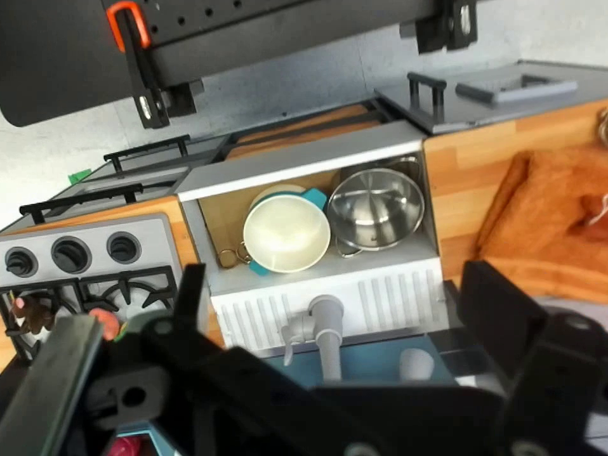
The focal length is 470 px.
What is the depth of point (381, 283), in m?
0.647
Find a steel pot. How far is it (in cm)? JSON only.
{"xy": [376, 209], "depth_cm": 65.9}
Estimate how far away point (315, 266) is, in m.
0.699
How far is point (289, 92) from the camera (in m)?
1.113
